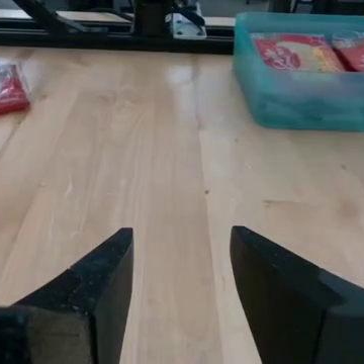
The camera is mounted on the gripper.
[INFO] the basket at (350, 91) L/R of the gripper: Right.
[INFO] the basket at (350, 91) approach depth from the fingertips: 0.214 metres.
